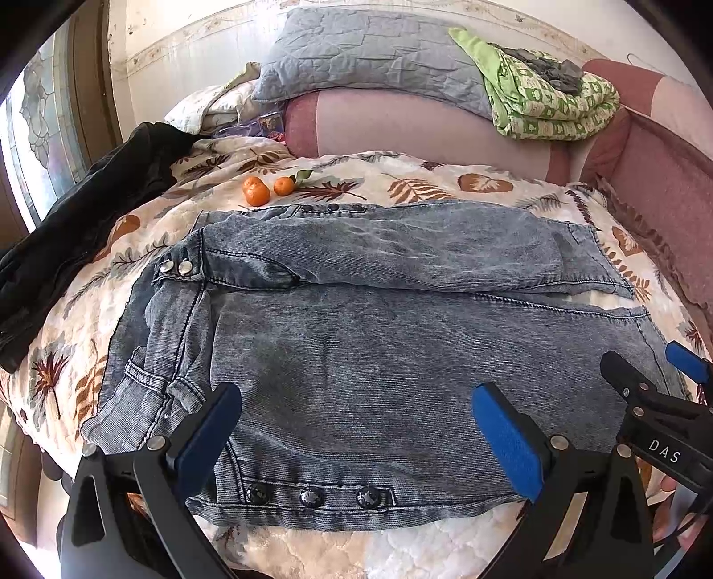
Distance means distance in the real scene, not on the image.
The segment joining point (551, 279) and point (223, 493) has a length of 32.7 cm.
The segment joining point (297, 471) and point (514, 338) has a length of 18.8 cm.
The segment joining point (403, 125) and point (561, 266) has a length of 51.1 cm.
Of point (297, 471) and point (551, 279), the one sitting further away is point (551, 279).
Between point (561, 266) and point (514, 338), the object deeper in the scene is point (561, 266).
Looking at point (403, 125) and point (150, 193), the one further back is point (403, 125).
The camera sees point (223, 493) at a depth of 11.0 cm.
